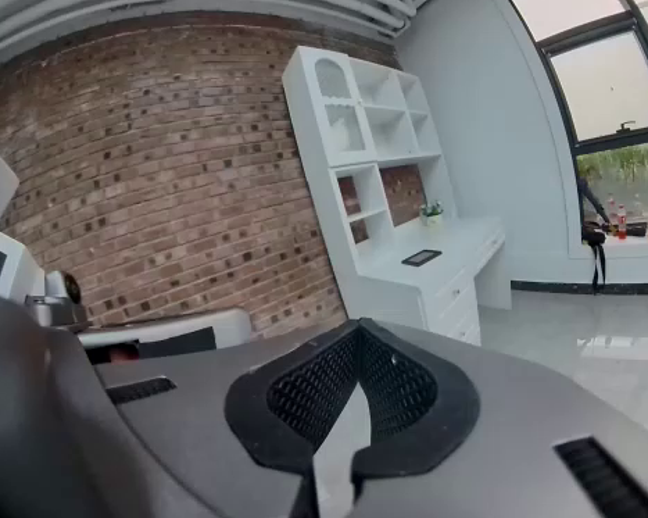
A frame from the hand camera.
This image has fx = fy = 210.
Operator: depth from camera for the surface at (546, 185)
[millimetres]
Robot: around 883 mm
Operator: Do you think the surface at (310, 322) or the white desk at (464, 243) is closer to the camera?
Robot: the white desk at (464, 243)
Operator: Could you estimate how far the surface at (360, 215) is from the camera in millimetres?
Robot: around 965 mm
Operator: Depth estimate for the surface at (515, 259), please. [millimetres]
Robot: around 1259 mm
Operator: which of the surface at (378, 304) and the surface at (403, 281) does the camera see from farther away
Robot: the surface at (378, 304)
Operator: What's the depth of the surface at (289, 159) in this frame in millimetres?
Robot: around 1082 mm
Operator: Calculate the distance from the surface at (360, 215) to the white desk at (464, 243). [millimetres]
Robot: around 522 mm
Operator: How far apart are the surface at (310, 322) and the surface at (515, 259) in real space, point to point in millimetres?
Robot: around 1602 mm
